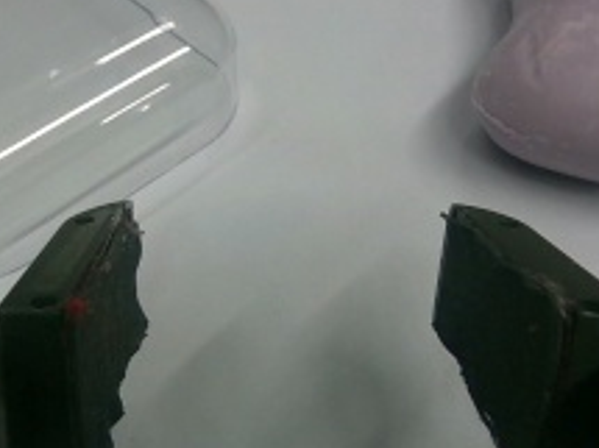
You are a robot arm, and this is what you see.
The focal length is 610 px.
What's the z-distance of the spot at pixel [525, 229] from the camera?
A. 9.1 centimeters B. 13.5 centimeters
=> A
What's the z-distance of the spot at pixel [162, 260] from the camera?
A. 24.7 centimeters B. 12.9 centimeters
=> B
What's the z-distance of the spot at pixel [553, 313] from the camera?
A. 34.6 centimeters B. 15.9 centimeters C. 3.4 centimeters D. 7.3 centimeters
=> D
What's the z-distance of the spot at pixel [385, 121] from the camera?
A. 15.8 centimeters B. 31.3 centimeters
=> A
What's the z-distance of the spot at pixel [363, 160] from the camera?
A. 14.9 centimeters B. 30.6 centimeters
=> A
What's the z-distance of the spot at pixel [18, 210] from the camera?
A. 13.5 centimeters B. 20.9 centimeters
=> A
